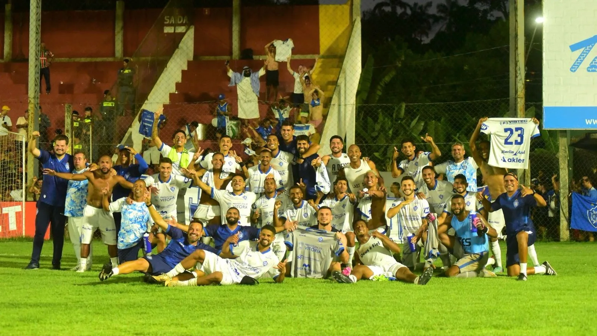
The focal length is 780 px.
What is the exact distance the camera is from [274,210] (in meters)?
12.1

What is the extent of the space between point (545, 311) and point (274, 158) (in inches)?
238

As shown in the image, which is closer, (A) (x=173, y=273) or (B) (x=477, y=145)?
(A) (x=173, y=273)

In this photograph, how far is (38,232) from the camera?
12.7 meters

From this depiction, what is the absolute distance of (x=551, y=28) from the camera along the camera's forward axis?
17641mm

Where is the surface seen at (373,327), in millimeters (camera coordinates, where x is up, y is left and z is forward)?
(-1454, -684, 7129)

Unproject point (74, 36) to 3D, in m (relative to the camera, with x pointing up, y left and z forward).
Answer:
(4.77, 8.12, 28.36)

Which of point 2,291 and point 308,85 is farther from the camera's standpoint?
point 308,85

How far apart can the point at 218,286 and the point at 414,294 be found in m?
2.55

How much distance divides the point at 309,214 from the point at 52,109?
46.1ft

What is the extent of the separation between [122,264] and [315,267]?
2.90 metres

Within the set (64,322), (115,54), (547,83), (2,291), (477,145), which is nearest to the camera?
(64,322)

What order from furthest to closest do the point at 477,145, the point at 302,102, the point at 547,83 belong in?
the point at 302,102 > the point at 547,83 > the point at 477,145

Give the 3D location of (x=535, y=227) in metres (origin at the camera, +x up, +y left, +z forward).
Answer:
(-1.45, -5.78, 19.11)

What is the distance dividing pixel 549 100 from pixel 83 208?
1058 centimetres

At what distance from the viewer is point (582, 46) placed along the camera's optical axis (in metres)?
17.6

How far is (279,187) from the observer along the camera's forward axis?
1281 centimetres

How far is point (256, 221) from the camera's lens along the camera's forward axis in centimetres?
1230

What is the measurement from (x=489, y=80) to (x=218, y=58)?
1295 centimetres

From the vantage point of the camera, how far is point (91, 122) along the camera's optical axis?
61.2ft

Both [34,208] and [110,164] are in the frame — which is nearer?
[110,164]

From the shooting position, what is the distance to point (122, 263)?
11727 millimetres

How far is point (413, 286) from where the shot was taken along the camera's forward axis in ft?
33.4
